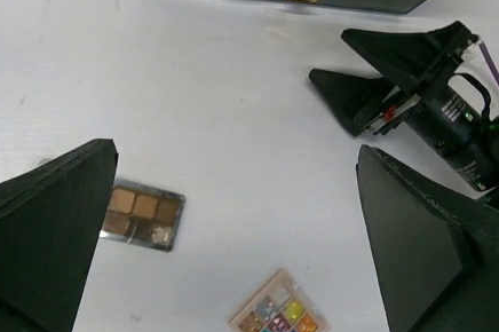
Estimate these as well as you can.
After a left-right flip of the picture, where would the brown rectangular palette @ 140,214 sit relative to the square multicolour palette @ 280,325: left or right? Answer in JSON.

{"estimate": "right"}

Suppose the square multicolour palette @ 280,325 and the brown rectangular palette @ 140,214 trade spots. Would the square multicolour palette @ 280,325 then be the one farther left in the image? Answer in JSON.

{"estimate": "yes"}

